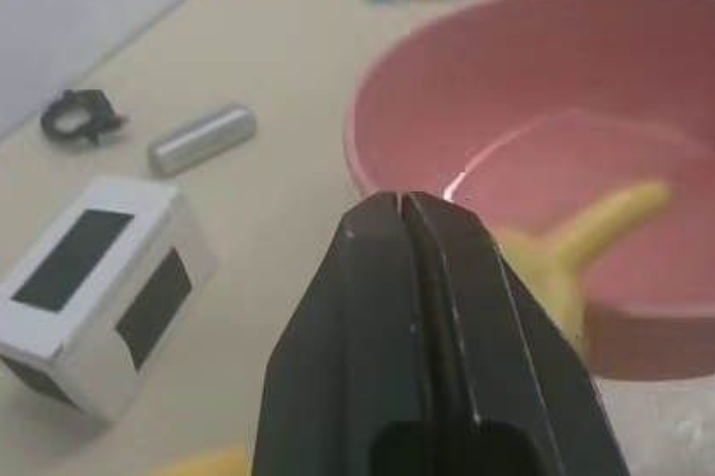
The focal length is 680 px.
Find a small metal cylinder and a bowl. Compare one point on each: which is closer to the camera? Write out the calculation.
Small metal cylinder: pixel (226, 128), depth ≈ 45.6 cm
Bowl: pixel (529, 104), depth ≈ 26.0 cm
Comparison: 26.0 < 45.6
Answer: bowl
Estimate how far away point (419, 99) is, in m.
0.24
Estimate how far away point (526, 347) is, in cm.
6.4
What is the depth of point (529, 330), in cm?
6.7
